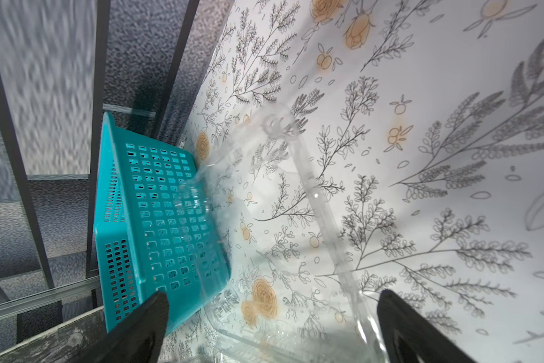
With respect to the gripper tips, the lateral displacement of the teal basket @ x=155, y=239 is 117 millimeters to the left.
